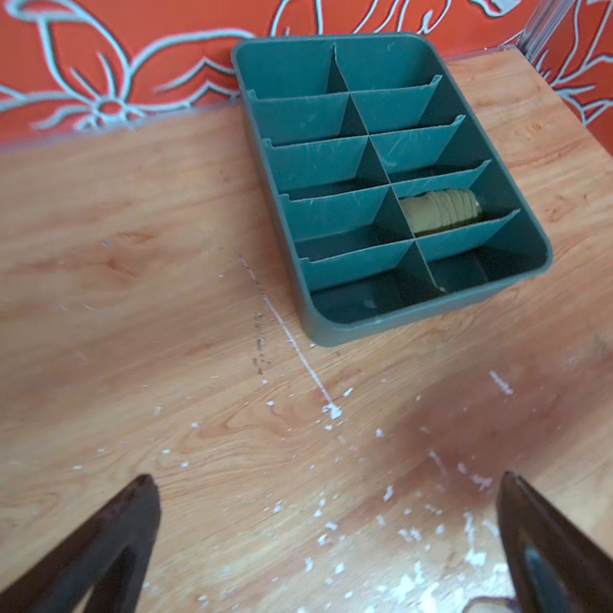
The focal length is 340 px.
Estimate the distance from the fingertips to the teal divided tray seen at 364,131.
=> about 34.0 cm
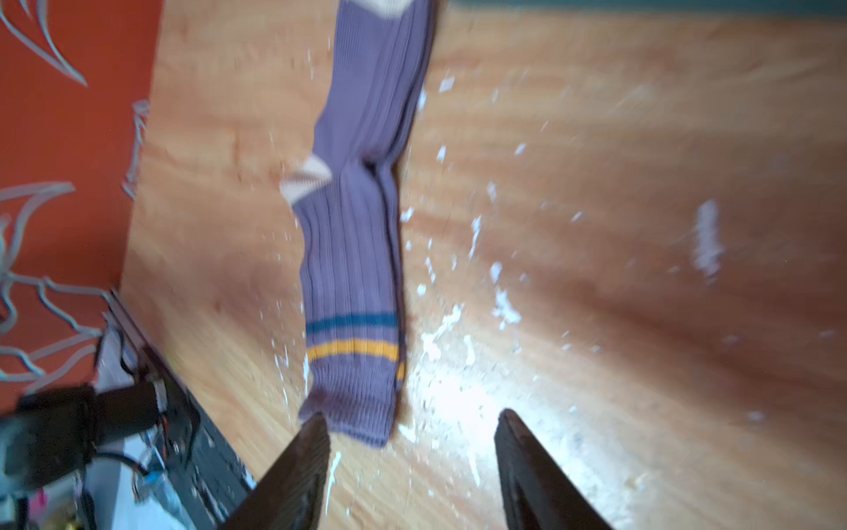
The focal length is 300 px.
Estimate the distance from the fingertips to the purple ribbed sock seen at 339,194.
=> about 17.7 cm
